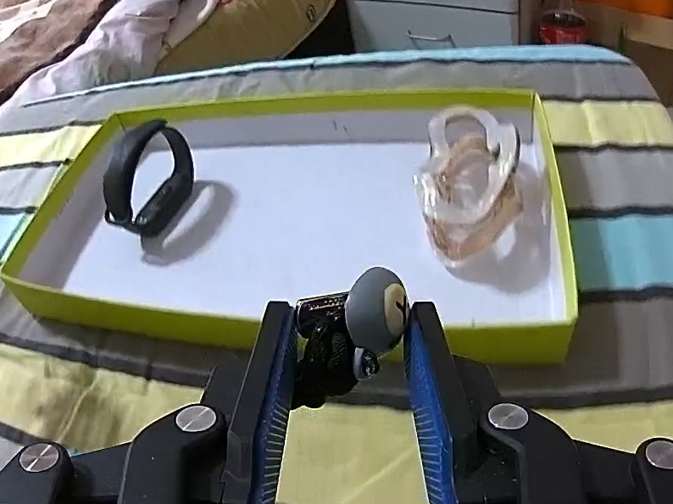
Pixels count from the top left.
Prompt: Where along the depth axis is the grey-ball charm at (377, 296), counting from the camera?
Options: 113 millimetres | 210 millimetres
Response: 113 millimetres

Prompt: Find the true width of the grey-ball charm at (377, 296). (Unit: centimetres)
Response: 1.4 centimetres

